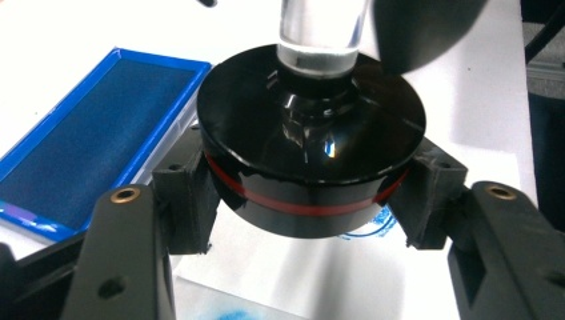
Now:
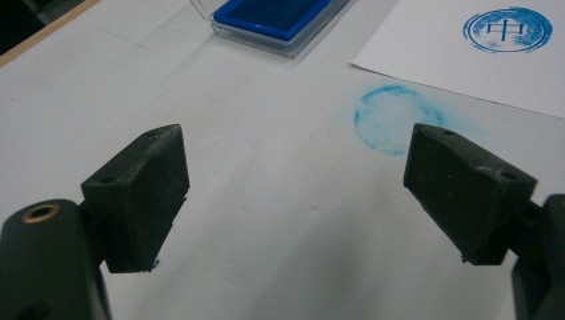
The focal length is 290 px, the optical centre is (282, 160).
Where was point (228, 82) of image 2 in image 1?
out of view
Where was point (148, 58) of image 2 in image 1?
out of view
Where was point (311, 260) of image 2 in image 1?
out of view
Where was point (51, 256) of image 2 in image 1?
on the gripper
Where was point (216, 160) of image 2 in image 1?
out of view
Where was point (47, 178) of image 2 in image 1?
out of view
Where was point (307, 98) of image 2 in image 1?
out of view
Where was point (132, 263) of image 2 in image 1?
on the gripper
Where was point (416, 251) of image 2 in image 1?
out of view
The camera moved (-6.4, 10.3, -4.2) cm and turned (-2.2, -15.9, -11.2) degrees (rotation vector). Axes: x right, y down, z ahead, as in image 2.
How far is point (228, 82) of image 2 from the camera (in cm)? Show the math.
Same point in image 1: out of view, so can't triangulate
Depth: about 21.1 cm
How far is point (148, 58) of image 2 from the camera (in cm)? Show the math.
Same point in image 1: out of view, so can't triangulate
Depth: about 25.7 cm
